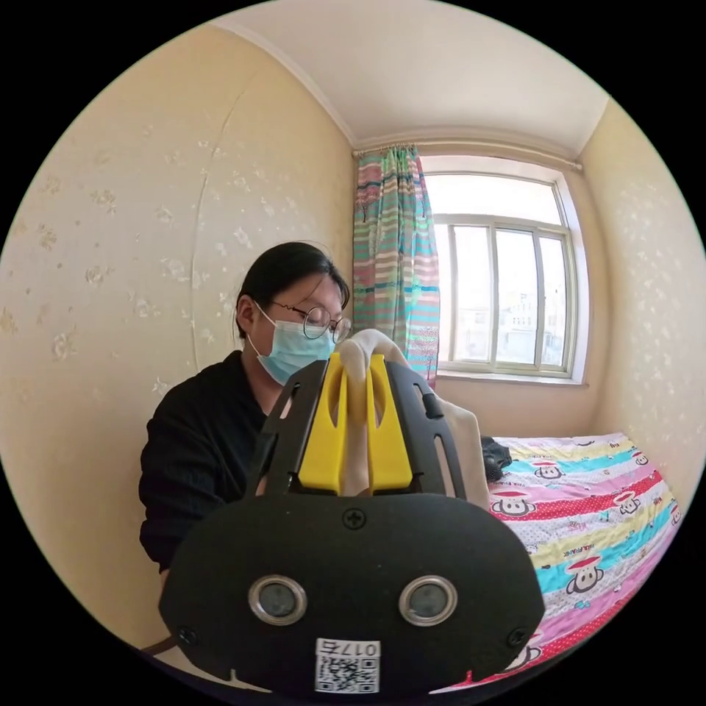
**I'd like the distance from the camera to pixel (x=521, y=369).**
approximately 162.5 centimetres

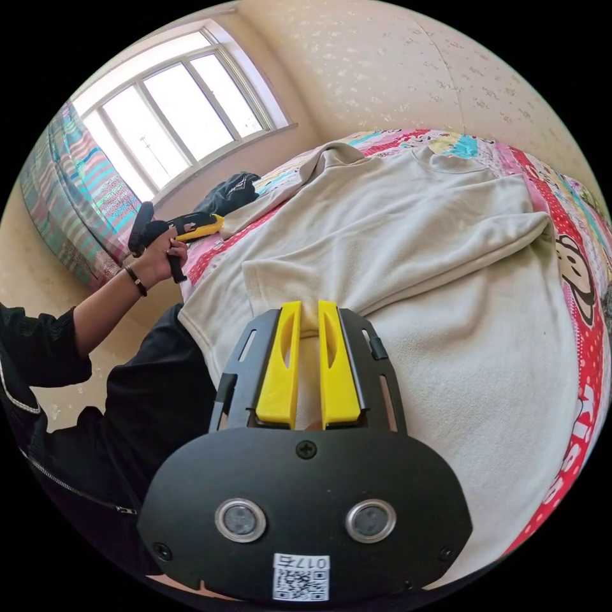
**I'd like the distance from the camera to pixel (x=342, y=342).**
approximately 9.0 centimetres

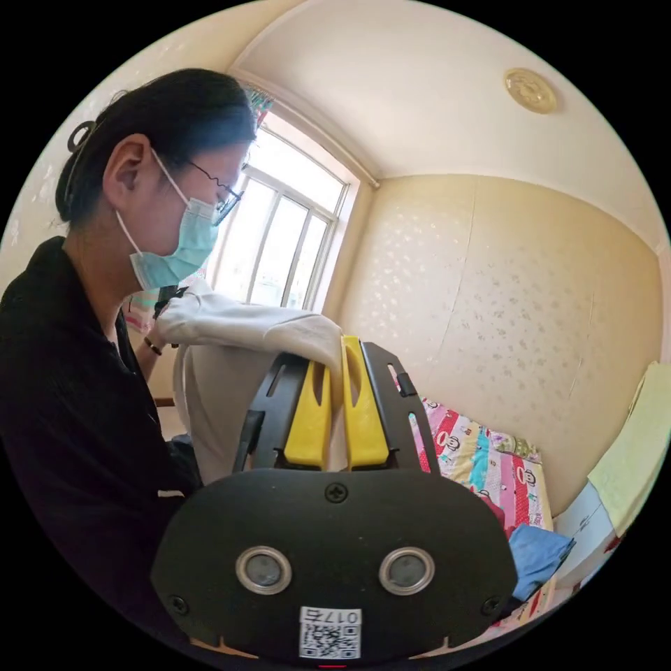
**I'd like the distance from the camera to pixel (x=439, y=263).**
approximately 168.6 centimetres

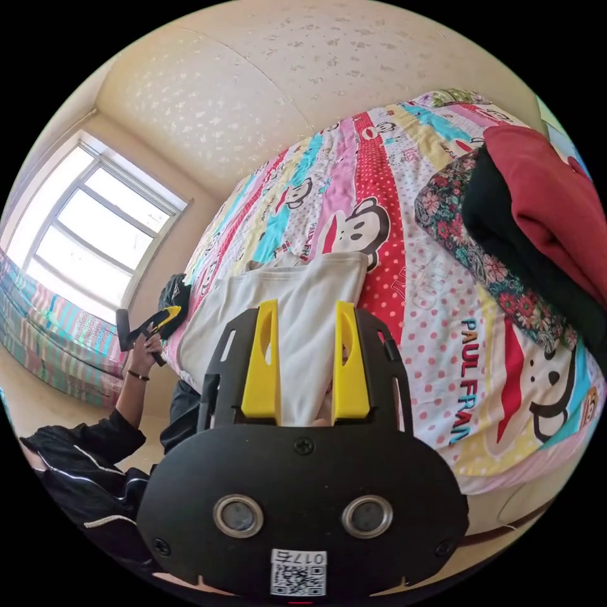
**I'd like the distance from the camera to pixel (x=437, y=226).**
approximately 21.1 centimetres

